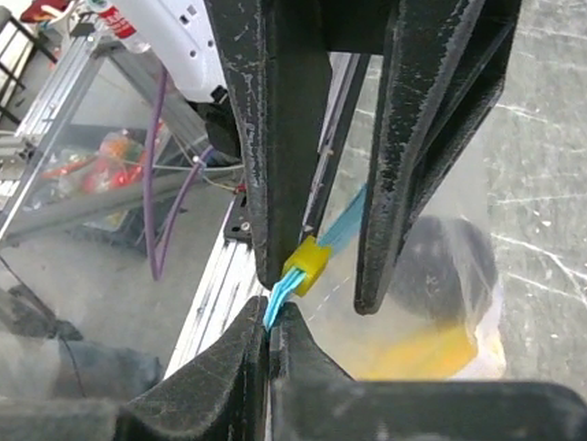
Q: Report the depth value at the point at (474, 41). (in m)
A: 0.135m
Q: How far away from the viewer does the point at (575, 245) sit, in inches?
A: 17.2in
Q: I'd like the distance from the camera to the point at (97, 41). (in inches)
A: 38.0in
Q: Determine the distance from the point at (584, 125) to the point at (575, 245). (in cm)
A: 12.5cm
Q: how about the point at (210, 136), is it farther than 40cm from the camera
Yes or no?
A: yes
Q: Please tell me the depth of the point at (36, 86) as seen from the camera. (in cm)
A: 264.6cm
